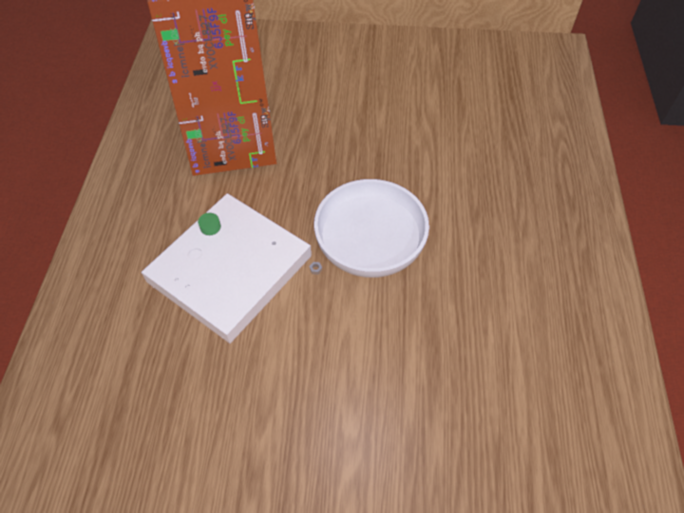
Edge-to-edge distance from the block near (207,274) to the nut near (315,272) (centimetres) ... 1.0
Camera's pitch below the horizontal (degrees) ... 57
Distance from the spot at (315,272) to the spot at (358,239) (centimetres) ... 6.9
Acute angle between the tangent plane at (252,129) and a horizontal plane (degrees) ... 75
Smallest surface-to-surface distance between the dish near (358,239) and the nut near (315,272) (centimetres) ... 1.0
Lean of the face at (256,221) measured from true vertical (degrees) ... 90
